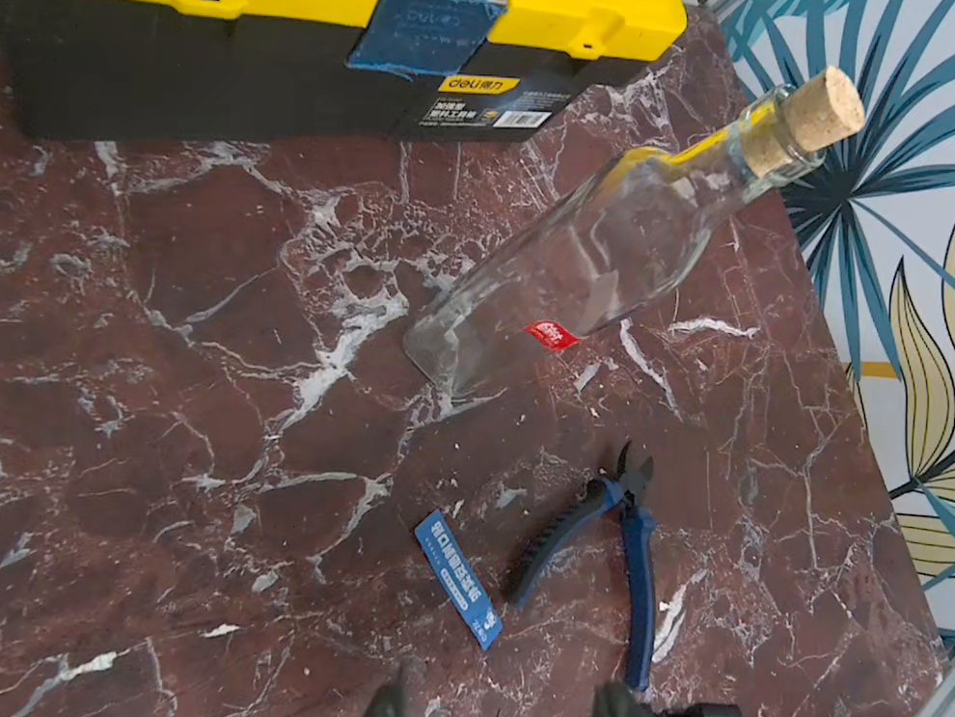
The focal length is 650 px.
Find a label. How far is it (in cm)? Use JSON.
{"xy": [459, 582], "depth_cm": 38.9}
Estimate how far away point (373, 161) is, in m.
0.437
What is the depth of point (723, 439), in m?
0.557
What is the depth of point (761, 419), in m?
0.594
